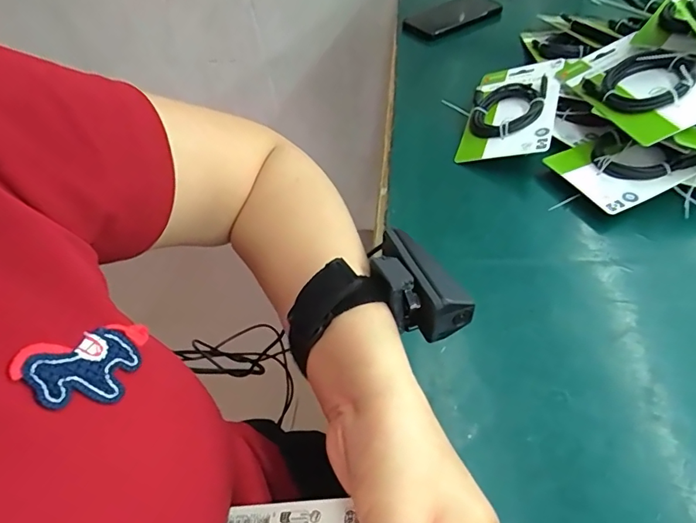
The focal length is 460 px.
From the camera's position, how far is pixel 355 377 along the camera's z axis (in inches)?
8.71

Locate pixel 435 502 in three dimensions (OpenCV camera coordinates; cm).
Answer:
(3.6, 9.9, 18.4)

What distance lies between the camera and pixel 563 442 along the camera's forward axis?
29.8 centimetres

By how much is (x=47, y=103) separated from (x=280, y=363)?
1.571 ft

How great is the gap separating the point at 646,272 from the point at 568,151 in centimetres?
16.2

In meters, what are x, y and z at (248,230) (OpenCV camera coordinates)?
(-0.065, -0.020, 0.310)

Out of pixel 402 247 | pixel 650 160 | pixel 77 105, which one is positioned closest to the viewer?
pixel 77 105

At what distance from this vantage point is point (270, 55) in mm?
1221

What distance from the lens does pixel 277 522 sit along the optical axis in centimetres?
23.2

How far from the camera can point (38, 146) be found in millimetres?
205

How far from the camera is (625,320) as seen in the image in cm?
35.5

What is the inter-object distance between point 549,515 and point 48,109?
1.119ft

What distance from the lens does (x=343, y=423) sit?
21.6 cm

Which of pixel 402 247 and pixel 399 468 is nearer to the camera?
pixel 399 468

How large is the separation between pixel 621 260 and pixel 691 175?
0.440ft

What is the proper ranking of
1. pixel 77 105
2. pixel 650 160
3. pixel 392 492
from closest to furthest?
pixel 392 492, pixel 77 105, pixel 650 160

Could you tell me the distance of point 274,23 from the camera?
3.855 ft

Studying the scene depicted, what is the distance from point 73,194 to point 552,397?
12.30 inches

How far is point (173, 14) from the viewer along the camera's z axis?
3.876ft

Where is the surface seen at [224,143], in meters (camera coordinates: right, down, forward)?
(-0.078, -0.074, 0.303)

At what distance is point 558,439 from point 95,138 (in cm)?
32.2

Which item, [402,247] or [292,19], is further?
[292,19]

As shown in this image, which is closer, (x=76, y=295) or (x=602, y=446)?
(x=76, y=295)
